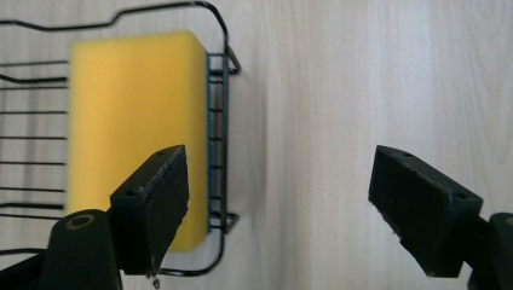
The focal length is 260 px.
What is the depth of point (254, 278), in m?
0.186
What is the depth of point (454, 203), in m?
0.064
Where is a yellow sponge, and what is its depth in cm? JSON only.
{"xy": [138, 75], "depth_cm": 13.9}
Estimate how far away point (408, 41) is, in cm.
18.0
